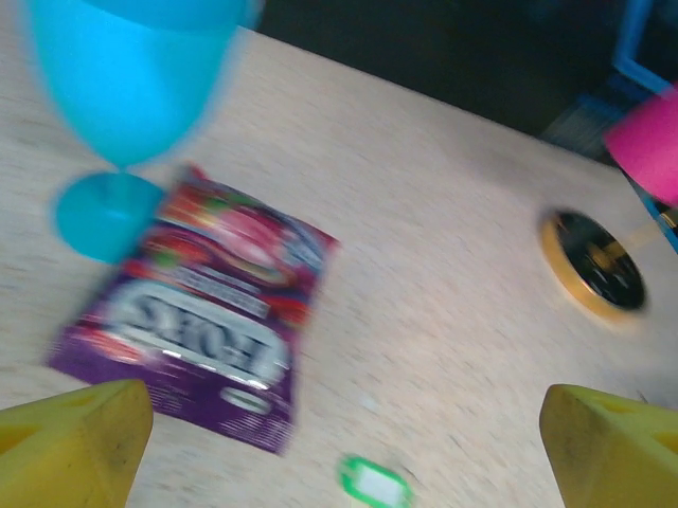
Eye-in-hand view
Q1. Is the purple snack packet at column 211, row 308 outside the sphere of radius 10cm centered on the gripper fingertips? Answer in JSON.
A1. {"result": true}

Q2. right or left: to end up in the horizontal centre of the frame, which way does the blue goblet at column 128, row 95 move? Answer in JSON.
A2. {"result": "right"}

Q3. Vertical direction only, in the image: which way is the purple snack packet at column 211, row 308 from the blue goblet at column 128, row 95, up or down? Answer in JSON.
A3. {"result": "down"}

Q4. Compared with the blue goblet at column 128, row 95, is the purple snack packet at column 211, row 308 farther from the camera or closer to it? Answer in JSON.
A4. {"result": "farther"}

